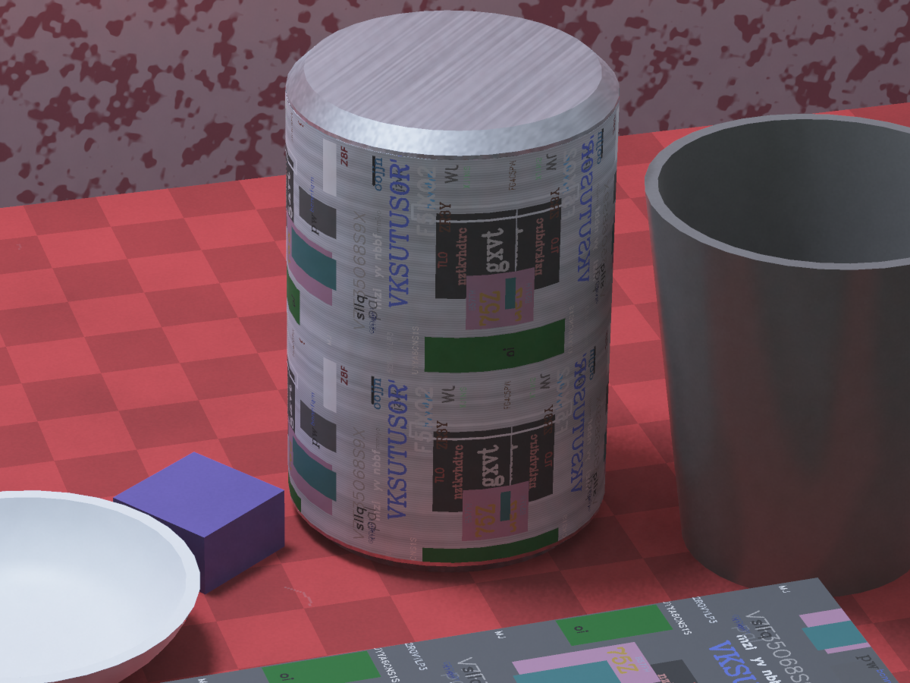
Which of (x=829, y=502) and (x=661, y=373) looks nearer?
(x=829, y=502)

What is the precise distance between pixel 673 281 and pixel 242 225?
0.711 ft

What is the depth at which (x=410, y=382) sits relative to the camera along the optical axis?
83.1 centimetres

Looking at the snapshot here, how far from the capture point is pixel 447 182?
0.807 m

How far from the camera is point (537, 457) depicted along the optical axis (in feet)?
2.773

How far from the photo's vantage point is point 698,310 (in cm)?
82.0

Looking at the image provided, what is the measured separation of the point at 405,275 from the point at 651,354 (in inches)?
5.80

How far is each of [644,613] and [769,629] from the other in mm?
26

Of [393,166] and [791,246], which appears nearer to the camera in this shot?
[393,166]

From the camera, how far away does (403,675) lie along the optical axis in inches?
30.22

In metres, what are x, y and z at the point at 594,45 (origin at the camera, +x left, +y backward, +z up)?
(-0.042, -1.148, 0.090)

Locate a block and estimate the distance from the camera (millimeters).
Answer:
(214, 514), 849 millimeters

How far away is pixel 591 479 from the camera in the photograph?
0.864 metres

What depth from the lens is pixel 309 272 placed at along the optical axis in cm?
83.6

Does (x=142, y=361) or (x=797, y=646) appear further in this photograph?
(x=142, y=361)

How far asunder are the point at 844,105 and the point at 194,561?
1.378 feet

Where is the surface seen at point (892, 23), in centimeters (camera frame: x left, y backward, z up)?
(-13.6, -117.5, 9.9)

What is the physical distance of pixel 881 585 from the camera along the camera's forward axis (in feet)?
2.803
